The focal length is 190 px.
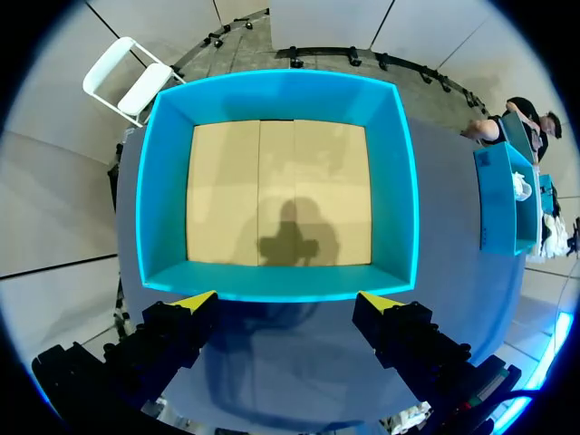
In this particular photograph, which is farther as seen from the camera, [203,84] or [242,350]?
[242,350]

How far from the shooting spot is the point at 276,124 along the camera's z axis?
1.110 ft

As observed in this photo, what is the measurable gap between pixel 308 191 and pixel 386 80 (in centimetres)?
161.7

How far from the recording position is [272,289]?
0.743 feet

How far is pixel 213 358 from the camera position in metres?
0.343

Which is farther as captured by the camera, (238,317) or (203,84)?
(238,317)

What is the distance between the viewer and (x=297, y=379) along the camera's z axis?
0.344 metres

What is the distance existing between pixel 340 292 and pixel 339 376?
0.331 metres

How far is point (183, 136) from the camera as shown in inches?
11.87

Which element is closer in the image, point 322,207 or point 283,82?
point 283,82

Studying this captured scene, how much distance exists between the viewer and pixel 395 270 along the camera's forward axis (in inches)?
9.80

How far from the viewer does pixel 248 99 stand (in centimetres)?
26.8

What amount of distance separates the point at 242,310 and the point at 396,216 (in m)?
0.323

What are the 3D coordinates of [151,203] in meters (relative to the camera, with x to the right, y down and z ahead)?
(-0.202, -0.027, 0.230)

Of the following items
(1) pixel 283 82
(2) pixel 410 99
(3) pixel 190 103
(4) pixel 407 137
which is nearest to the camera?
(4) pixel 407 137

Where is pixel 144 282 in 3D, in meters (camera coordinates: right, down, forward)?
(-0.198, 0.083, 0.200)

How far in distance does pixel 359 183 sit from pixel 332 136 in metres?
0.105

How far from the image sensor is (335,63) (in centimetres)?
114.3

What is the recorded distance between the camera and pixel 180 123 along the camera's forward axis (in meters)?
0.283

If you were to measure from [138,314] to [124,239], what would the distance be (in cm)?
19.7

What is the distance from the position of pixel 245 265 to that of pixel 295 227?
4.58 inches

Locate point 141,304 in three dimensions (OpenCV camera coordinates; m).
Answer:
(-0.366, 0.205, 0.341)

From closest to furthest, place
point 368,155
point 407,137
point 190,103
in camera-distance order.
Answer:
point 407,137 → point 190,103 → point 368,155
